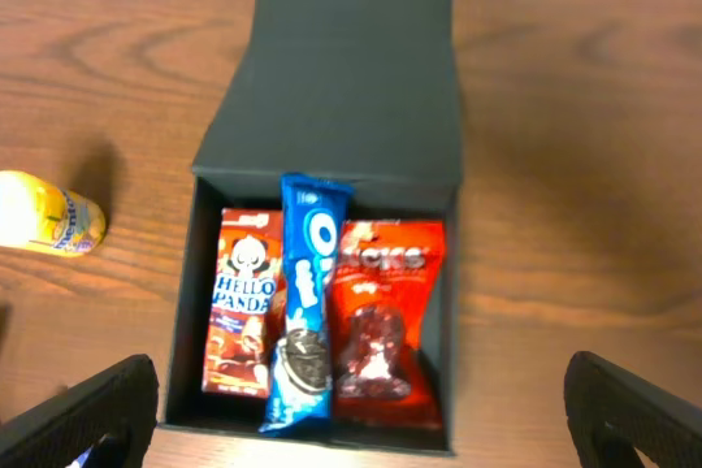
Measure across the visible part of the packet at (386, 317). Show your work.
Real span ≈ 14.9 cm
Endpoints: (384, 424), (388, 222)
Span in the image = √((388 − 384)² + (424 − 222)²) = 202 px
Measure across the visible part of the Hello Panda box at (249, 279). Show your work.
Real span ≈ 13.8 cm
Endpoints: (236, 394), (258, 211)
Span in the image = √((258 − 236)² + (394 − 211)²) = 184 px
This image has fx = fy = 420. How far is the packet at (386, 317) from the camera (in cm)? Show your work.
Distance = focal length × real span / span in the image = 420 × 14.9 / 202 = 31.0 cm
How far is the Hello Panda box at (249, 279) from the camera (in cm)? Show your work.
Distance = focal length × real span / span in the image = 420 × 13.8 / 184 = 31.5 cm
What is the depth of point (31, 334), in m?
0.38
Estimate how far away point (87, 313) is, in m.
0.38
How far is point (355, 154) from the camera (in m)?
0.31
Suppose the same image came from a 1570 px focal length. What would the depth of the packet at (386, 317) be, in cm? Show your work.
Distance = focal length × real span / span in the image = 1570 × 14.9 / 202 = 115.8 cm
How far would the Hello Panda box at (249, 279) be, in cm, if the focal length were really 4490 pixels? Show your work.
Distance = focal length × real span / span in the image = 4490 × 13.8 / 184 = 336.8 cm
